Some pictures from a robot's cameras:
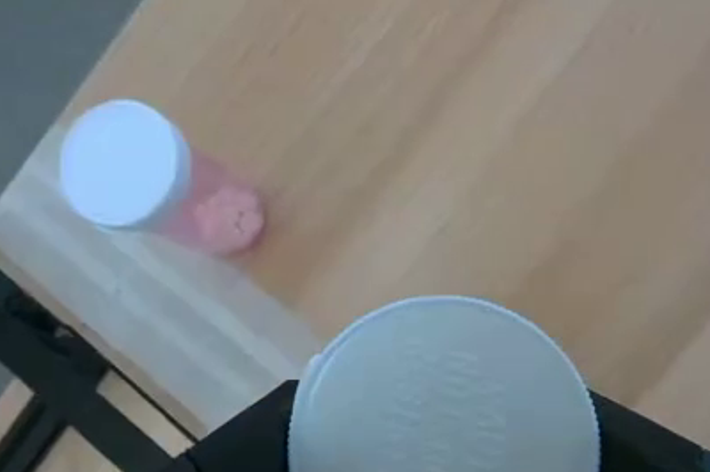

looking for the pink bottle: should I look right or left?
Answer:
left
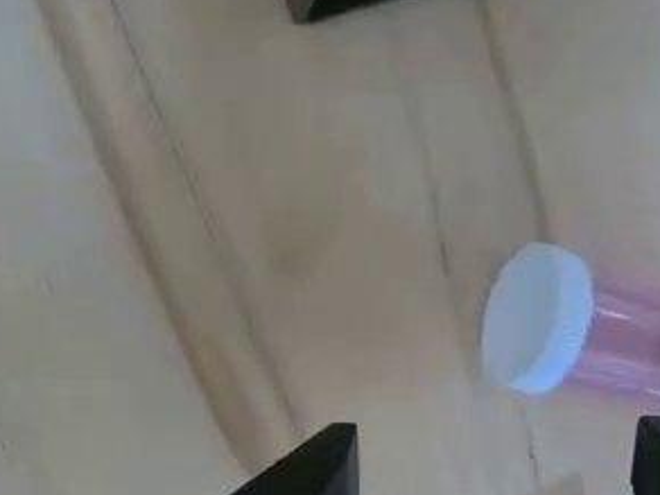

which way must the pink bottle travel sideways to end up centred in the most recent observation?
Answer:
left
